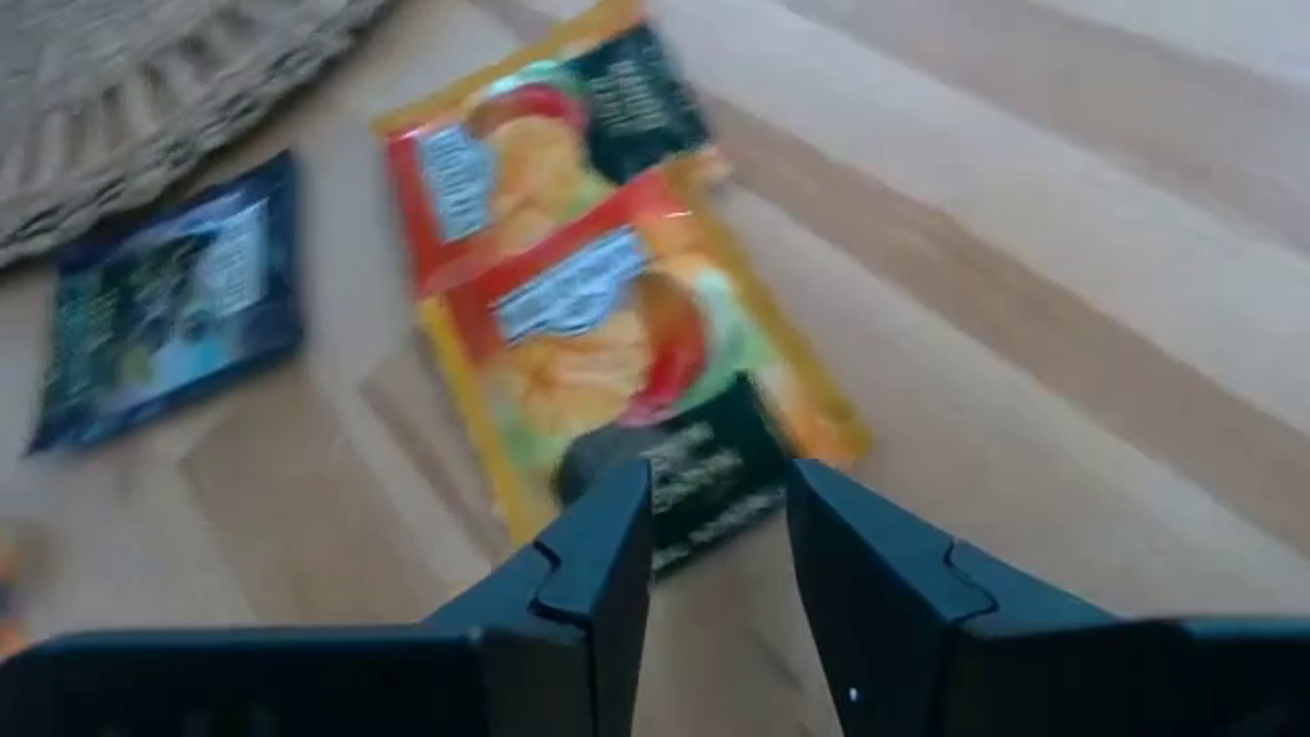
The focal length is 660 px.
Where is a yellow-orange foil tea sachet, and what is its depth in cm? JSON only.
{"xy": [625, 357], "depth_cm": 12.9}
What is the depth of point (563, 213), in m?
0.146
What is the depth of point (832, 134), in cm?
13.9
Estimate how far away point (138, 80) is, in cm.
20.6
